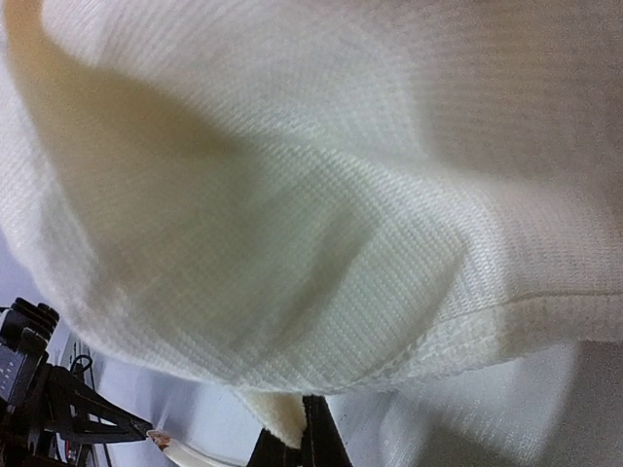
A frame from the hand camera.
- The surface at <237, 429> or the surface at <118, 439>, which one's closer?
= surface at <237, 429>
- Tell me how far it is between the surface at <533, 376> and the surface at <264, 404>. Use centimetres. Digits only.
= 7.2
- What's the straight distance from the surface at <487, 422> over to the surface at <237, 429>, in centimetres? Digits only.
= 11.5
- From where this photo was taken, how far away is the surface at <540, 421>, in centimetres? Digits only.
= 6.3
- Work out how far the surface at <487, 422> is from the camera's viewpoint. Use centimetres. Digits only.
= 7.4
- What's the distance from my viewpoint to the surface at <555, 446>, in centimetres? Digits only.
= 5.7
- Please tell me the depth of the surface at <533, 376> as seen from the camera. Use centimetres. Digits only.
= 7.0
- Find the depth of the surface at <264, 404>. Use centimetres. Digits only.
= 7.5
